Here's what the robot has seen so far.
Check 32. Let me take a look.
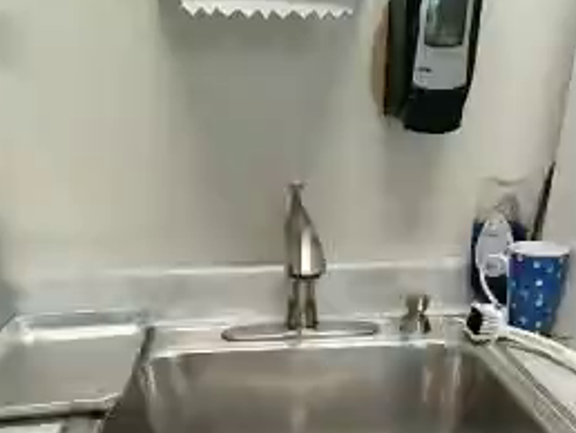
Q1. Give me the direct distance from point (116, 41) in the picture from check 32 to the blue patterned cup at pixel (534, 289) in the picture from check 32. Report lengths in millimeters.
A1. 727 millimetres.

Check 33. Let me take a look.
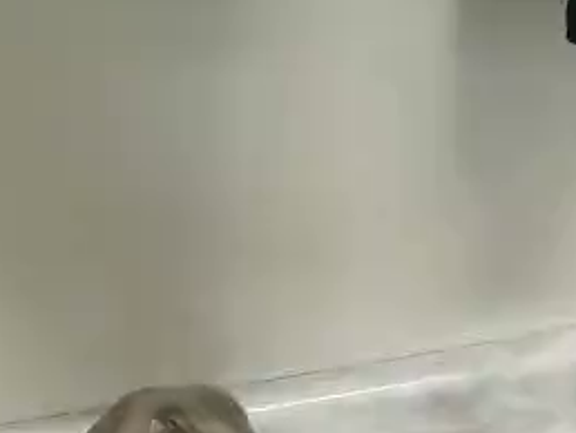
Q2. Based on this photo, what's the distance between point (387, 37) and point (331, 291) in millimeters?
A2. 145 millimetres.

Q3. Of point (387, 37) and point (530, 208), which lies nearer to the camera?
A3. Point (387, 37).

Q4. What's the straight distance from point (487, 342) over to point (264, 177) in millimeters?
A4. 209 millimetres.

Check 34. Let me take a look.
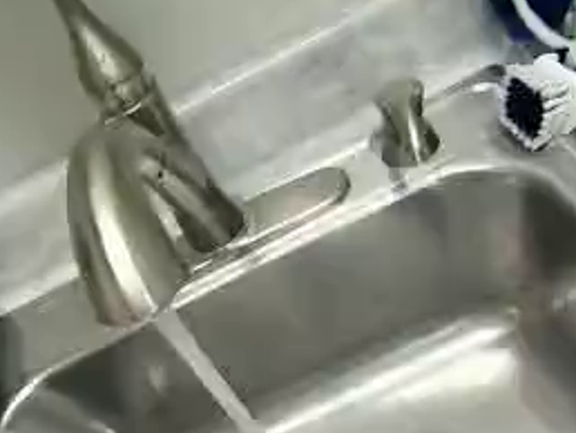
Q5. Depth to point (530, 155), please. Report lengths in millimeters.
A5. 466 millimetres.

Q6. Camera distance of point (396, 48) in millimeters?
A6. 555 millimetres.

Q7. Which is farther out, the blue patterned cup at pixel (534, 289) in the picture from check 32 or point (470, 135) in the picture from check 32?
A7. Point (470, 135) in the picture from check 32.

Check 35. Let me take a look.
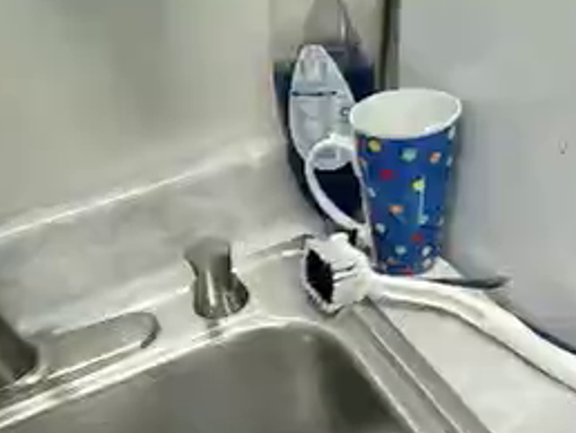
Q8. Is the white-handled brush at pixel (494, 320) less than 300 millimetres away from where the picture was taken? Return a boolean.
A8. False

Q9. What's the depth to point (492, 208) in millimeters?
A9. 450 millimetres.

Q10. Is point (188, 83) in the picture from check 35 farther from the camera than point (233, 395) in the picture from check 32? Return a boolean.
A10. False

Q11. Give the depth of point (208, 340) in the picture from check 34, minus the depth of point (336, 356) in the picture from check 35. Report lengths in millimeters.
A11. 69 millimetres.

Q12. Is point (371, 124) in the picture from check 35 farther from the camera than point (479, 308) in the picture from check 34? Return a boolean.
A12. False

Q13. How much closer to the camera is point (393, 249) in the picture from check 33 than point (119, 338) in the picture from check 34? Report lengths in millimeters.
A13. 162 millimetres.

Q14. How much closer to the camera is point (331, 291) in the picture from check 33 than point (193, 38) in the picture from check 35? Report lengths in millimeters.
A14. 176 millimetres.

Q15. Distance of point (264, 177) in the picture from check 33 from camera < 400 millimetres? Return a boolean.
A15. True

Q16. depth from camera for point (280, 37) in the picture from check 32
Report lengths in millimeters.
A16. 893 millimetres.

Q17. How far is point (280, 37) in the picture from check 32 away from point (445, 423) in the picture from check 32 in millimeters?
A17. 657 millimetres.

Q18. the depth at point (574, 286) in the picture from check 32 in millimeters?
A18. 800 millimetres.

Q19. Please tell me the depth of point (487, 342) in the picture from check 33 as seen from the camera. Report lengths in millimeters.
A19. 377 millimetres.

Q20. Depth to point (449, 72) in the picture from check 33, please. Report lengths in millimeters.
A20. 283 millimetres.

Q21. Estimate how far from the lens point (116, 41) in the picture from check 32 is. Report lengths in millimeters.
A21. 877 millimetres.

